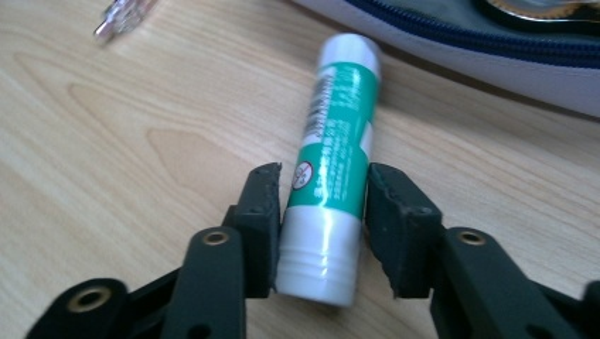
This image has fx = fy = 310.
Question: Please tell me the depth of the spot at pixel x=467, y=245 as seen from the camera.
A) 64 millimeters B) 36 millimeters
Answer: A)

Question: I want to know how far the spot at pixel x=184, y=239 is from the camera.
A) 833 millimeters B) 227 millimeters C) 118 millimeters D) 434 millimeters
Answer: C)

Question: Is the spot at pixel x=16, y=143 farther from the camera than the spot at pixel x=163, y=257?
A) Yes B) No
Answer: A)

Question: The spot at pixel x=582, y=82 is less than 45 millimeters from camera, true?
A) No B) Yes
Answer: A)

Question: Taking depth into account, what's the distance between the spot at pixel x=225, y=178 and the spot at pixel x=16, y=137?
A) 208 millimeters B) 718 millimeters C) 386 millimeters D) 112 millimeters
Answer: D)

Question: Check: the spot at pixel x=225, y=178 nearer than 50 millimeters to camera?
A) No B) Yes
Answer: A)

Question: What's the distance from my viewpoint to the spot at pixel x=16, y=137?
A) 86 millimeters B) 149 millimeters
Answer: B)

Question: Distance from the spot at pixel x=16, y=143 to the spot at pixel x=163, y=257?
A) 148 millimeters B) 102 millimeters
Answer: B)

